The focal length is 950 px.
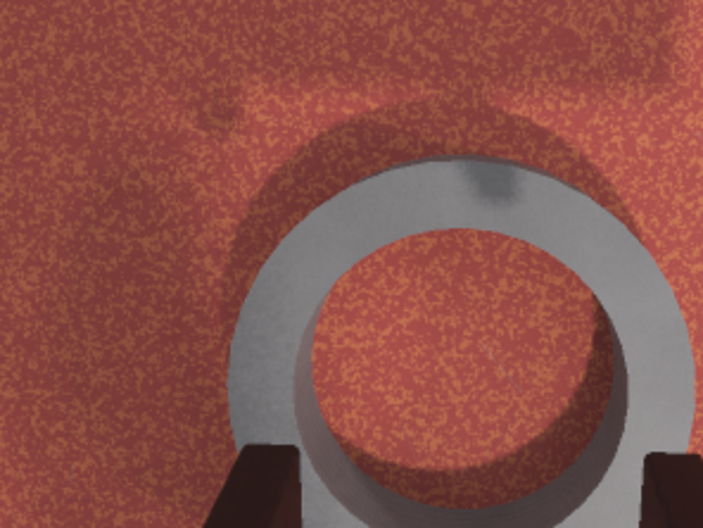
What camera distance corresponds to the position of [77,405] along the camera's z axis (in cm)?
25.3

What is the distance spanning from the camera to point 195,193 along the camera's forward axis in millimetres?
239

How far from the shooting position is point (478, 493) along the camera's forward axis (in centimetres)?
24.3

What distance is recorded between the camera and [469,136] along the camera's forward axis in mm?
228

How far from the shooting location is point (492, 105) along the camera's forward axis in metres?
0.23

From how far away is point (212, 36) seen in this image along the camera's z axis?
9.14 inches
